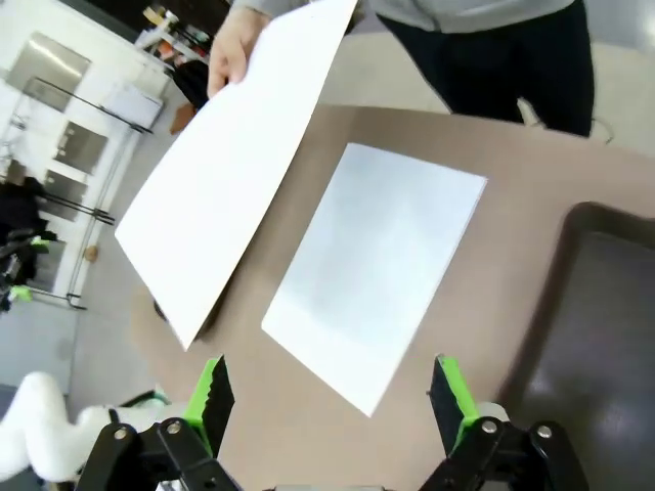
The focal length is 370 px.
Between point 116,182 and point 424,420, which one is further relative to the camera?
point 116,182

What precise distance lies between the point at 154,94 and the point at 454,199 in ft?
14.019

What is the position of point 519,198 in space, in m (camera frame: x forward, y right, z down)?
(0.354, 0.201, -0.061)

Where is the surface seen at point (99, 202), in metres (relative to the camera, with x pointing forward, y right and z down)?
(3.604, -2.620, -0.623)

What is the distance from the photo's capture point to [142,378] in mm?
2380

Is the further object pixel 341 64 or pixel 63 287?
pixel 63 287

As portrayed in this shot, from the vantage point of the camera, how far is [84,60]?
2.885 m

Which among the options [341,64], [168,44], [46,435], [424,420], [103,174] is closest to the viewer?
[424,420]

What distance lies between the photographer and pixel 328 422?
419 mm

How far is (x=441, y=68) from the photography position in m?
0.566

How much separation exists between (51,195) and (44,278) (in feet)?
3.173

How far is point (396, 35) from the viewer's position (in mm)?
561

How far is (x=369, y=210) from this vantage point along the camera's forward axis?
46.6 centimetres

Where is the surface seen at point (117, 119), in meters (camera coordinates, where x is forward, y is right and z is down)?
(3.414, -2.356, -1.523)

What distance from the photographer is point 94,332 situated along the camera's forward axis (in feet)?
10.529

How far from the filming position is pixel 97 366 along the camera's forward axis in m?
2.994

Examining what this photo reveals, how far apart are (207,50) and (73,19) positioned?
1.906m

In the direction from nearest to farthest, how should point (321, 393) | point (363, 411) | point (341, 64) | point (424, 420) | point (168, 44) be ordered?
1. point (424, 420)
2. point (363, 411)
3. point (321, 393)
4. point (341, 64)
5. point (168, 44)

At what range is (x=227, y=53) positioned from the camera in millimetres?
359

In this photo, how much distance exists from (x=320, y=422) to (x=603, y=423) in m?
0.321

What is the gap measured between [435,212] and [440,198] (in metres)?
0.017

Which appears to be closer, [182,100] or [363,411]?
[363,411]

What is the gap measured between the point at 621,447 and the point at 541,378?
112 millimetres
